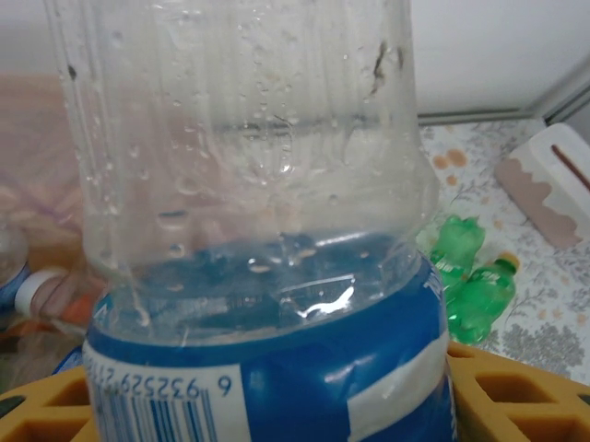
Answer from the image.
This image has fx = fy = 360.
| the spot at (442, 48) depth value | 57 centimetres. |
| the spot at (442, 48) → the spot at (532, 17) length | 14 centimetres. |
| the spot at (508, 285) ↔ the spot at (556, 48) distance | 47 centimetres. |
| distance camera to the spot at (532, 17) | 56 centimetres. |
| z offset the spot at (494, 140) from the spot at (23, 167) | 47 centimetres. |
| lens-to-spot at (508, 285) distance | 50 centimetres. |
| the spot at (556, 48)-the spot at (514, 349) closer to camera | The spot at (514, 349). |
| 3D distance between the spot at (23, 167) and the spot at (514, 349) | 62 centimetres. |
